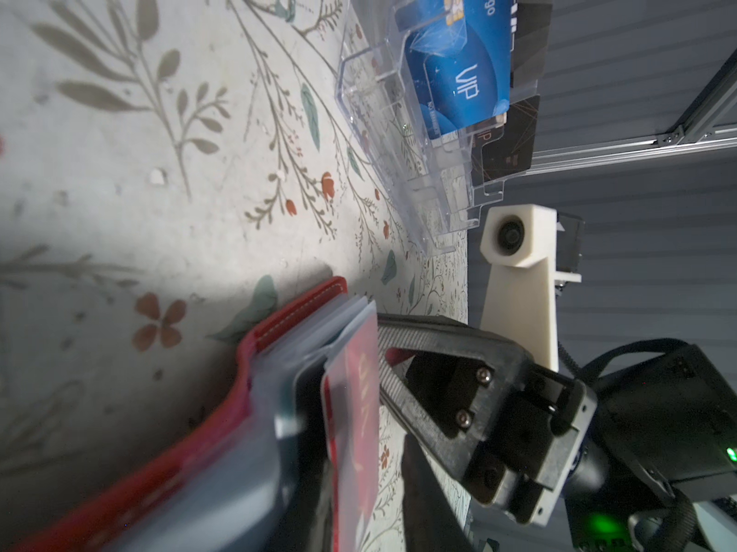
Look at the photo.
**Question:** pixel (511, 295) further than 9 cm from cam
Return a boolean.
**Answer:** true

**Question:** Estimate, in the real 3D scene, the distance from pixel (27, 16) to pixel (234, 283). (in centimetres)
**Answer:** 5.9 cm

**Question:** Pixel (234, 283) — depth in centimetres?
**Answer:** 8.8 cm

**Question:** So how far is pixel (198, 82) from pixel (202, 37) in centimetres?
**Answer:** 1.2 cm

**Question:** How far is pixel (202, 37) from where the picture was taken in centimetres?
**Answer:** 8.0 cm

